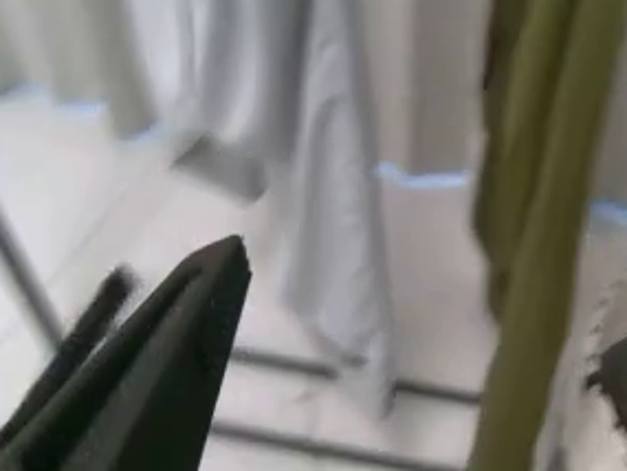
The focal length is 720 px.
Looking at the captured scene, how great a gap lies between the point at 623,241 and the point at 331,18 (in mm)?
1181

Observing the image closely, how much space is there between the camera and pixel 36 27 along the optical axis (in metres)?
1.73

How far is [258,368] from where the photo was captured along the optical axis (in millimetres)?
1269

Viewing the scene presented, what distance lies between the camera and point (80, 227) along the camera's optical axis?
1.54 metres

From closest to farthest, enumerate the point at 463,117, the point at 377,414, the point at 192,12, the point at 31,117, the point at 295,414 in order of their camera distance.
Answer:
the point at 192,12 → the point at 377,414 → the point at 295,414 → the point at 463,117 → the point at 31,117

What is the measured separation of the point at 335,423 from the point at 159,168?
0.77 metres

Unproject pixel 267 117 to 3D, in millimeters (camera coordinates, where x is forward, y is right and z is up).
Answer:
(617, -34, 98)

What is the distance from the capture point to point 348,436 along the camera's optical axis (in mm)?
1156

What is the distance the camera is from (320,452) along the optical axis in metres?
1.14

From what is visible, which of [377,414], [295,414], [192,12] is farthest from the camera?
[295,414]

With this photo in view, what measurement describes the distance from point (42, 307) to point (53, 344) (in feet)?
0.30

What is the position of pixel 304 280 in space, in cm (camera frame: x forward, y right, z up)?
(80.5, -0.6, -5.0)

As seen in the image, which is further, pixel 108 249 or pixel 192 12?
pixel 108 249

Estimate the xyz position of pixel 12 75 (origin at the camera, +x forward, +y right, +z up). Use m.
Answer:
(1.886, -0.698, 0.377)

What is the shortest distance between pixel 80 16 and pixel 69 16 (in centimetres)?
13.6

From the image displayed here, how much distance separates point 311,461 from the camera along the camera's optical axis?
44.58 inches

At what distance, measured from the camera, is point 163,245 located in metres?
1.50

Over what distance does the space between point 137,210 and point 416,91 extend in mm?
630

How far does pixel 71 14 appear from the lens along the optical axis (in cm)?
160.0

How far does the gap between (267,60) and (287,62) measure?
1.5 cm

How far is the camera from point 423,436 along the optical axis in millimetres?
1145

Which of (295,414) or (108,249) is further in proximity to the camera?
(108,249)
